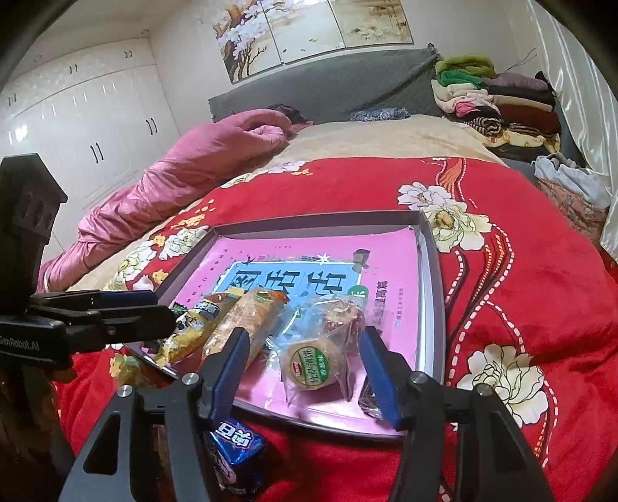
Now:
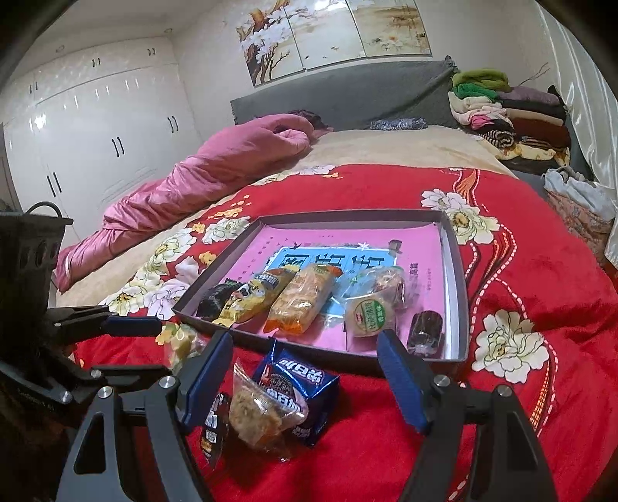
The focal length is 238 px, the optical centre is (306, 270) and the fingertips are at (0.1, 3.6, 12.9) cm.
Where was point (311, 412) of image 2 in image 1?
[239, 477]
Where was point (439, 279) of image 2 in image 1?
[413, 302]
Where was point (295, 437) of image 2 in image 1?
[231, 493]
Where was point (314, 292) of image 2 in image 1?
[251, 329]
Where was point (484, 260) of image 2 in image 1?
[473, 274]
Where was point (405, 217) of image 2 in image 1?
[376, 220]
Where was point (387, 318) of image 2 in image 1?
[332, 371]
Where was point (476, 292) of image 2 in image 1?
[461, 323]
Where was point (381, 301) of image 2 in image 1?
[325, 349]
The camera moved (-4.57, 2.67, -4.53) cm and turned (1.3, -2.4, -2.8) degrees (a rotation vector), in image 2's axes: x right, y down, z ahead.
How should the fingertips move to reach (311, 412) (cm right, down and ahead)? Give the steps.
Match in image 1: (239, 477)
Lens distortion: too large to triangulate
Estimated depth ≈ 14.4 cm
Right of the camera ≈ 0.3 cm
Down from the camera ≈ 9.9 cm
Offset = (right, down, depth) - fingertips = (0.3, 9.9, 14.4) - (0.1, 3.6, 12.9) = (0.2, 6.3, 1.5) cm
If I closed now, would that point be between the fingertips? no
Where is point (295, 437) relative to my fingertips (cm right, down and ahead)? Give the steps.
Match in image 1: (231, 493)
Lens distortion: too large to triangulate
Estimated depth ≈ 14.7 cm
Right of the camera ≈ -0.8 cm
Down from the camera ≈ 12.6 cm
Offset = (right, down, depth) - fingertips = (-0.8, 12.6, 14.7) - (0.1, 3.6, 12.9) = (-0.9, 9.0, 1.8) cm
If I closed now, would that point be between the fingertips? no
